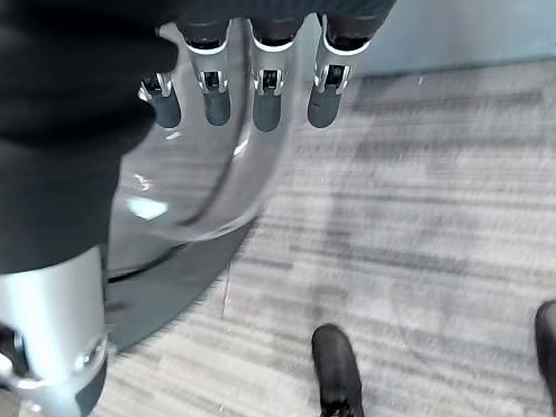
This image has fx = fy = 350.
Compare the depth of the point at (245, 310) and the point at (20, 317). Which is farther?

the point at (245, 310)

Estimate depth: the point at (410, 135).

55.6 cm

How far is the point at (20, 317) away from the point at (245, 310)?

56.6 cm

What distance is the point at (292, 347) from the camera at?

58.6 cm

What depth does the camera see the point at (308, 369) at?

57.6 cm

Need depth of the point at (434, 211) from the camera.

53.7 cm

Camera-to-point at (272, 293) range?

60.7 cm

